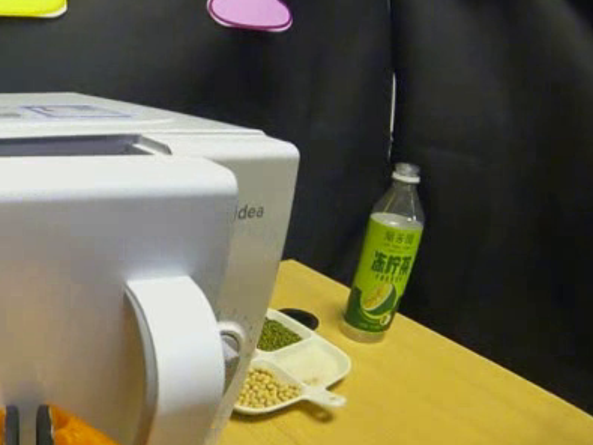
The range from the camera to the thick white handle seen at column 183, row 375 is twelve centimetres.
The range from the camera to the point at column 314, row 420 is thirty-seven centimetres.
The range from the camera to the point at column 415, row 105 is ninety-three centimetres.
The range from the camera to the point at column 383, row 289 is fifty centimetres.
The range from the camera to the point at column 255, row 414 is thirty-six centimetres.
